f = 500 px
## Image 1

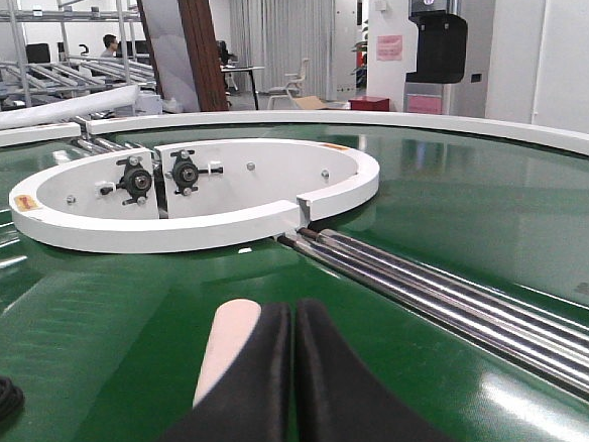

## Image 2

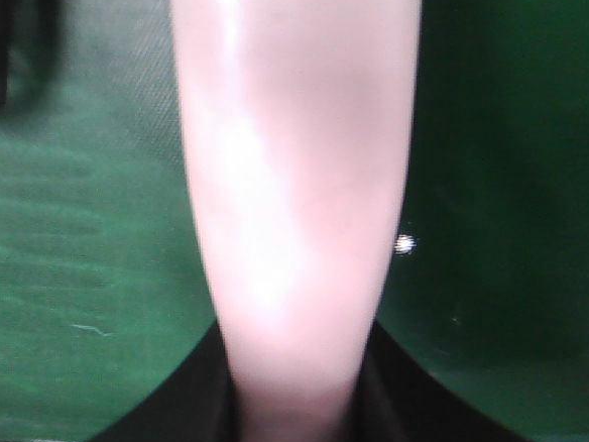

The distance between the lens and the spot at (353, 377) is 0.3 ft.
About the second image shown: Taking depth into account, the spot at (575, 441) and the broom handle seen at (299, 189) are 0.6 ft apart.
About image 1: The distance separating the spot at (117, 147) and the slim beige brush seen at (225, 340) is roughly 3.6 ft.
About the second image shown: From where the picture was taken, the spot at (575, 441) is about 0.6 ft away.
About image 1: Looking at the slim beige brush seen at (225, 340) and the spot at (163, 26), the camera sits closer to the slim beige brush seen at (225, 340).
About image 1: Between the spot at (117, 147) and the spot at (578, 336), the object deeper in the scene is the spot at (117, 147).
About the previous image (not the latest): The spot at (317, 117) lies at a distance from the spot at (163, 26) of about 3.0 ft.
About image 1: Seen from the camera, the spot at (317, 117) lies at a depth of 5.5 ft.
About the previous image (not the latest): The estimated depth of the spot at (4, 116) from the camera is 5.8 ft.
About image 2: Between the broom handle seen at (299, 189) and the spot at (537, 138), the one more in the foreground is the broom handle seen at (299, 189).
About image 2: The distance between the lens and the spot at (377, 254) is 0.3 ft.
